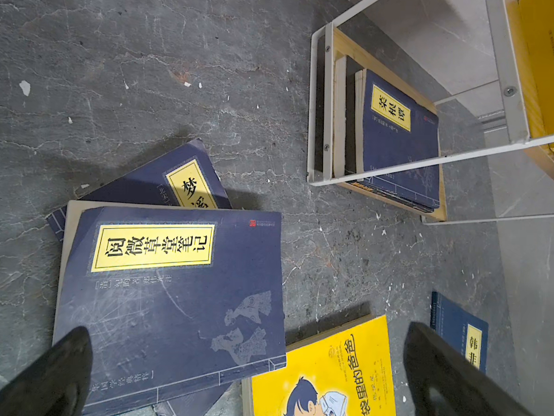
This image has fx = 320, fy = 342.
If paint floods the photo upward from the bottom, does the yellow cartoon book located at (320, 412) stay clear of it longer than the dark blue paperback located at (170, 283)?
no
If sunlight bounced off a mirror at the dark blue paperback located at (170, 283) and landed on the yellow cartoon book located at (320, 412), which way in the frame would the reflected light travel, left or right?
right
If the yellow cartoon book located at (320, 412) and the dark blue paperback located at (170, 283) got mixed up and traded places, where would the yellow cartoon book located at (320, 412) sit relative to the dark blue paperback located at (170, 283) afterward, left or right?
left
